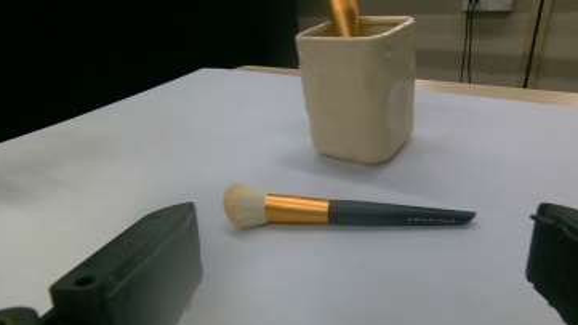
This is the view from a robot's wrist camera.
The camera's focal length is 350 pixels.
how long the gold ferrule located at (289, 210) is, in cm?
4.5
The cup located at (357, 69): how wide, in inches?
3.8
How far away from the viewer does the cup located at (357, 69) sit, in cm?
25.7
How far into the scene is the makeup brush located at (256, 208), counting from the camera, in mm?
247
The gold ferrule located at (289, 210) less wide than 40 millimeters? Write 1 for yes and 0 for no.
1
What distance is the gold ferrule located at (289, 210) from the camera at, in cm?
24.8
